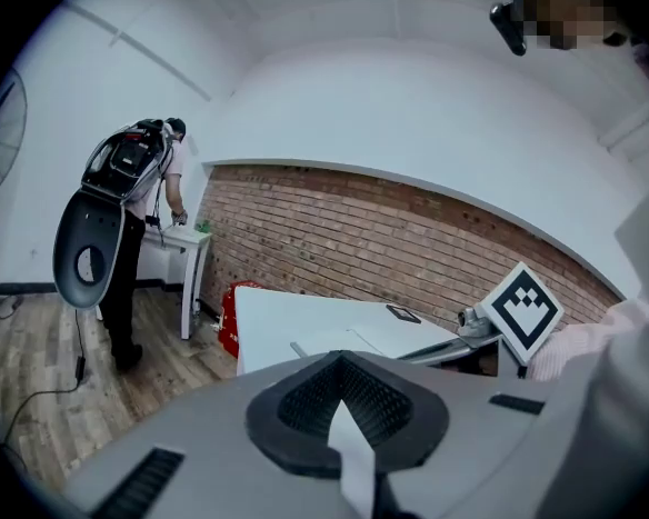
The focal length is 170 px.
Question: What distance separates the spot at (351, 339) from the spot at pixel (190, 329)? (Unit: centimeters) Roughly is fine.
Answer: 146 cm

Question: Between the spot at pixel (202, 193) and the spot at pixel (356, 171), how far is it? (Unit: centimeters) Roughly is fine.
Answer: 165 cm

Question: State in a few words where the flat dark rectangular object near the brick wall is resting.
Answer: On the white tabletop

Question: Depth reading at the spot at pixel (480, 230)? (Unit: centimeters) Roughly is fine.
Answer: 73 cm

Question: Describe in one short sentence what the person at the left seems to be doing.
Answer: They are wearing a bulky backpack-like device and reaching toward a small white table.

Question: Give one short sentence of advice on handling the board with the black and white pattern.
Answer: Hold it by its edges so the printed pattern stays clean and uncovered.

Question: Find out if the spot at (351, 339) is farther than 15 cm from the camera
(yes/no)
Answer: yes

